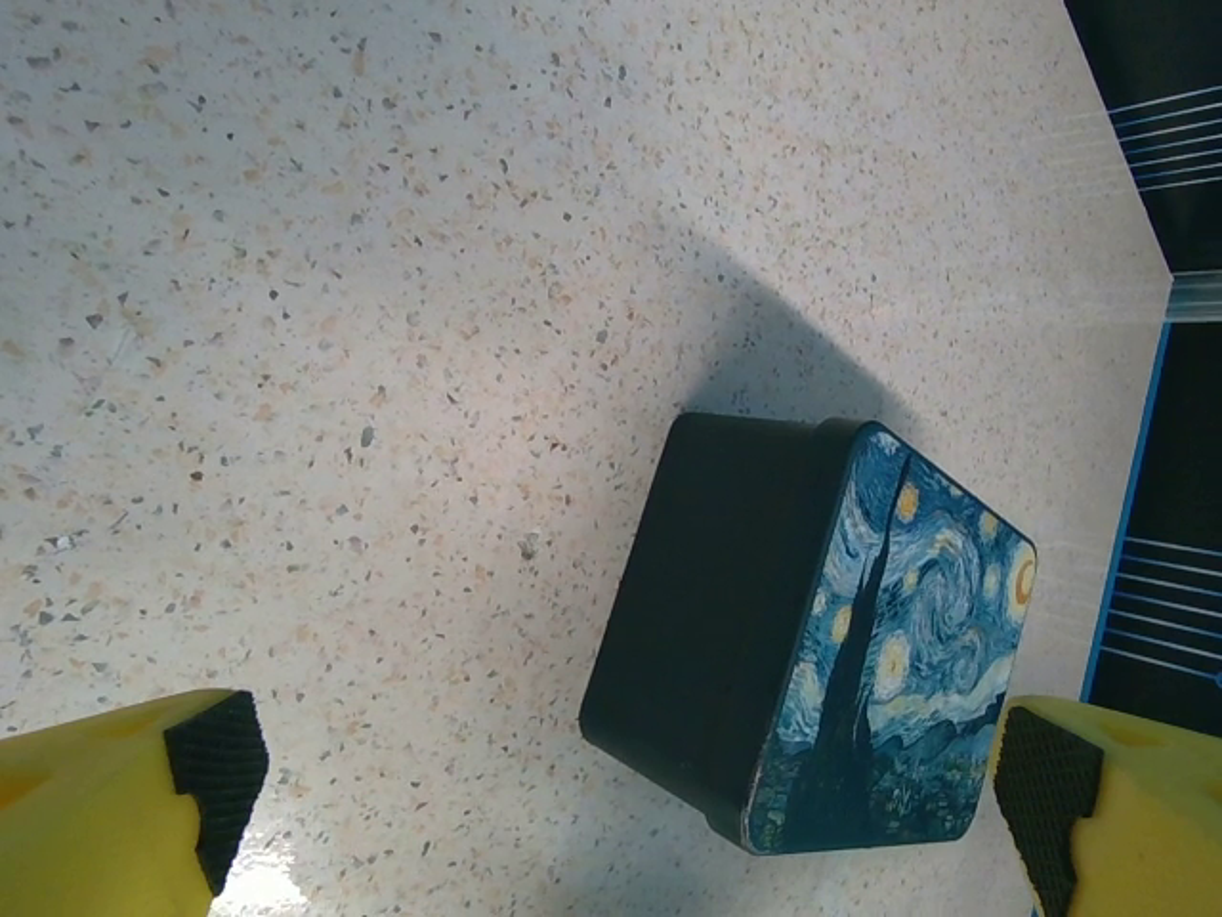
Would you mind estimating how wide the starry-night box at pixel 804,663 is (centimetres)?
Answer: 12.6 centimetres.
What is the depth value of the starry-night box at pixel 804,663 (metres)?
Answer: 0.209 metres.
